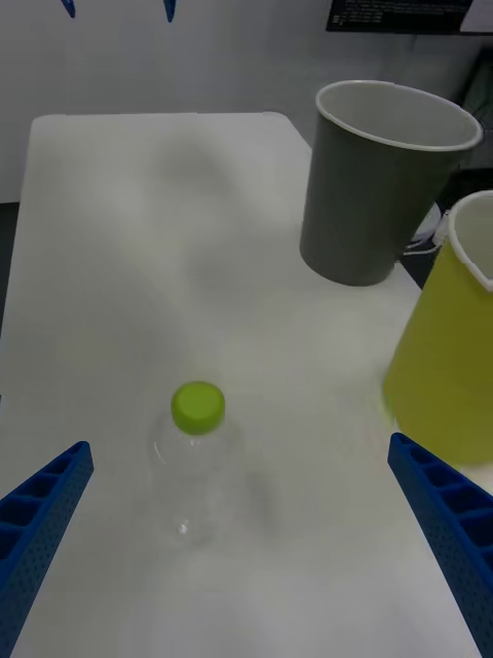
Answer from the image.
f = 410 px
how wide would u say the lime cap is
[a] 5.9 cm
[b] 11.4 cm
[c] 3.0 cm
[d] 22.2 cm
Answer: [c] 3.0 cm
